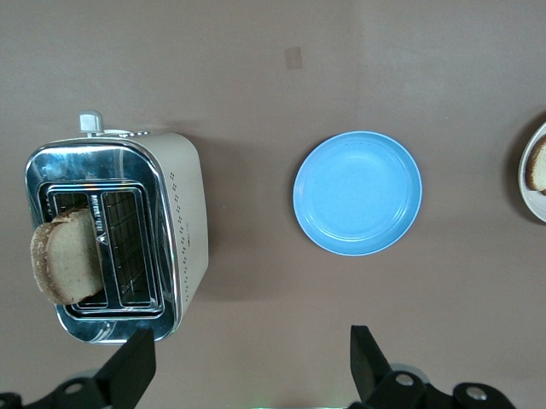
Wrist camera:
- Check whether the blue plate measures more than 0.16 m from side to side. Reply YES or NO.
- YES.
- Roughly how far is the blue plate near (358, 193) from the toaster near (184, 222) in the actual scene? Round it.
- About 0.27 m.
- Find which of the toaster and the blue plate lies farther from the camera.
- The blue plate.
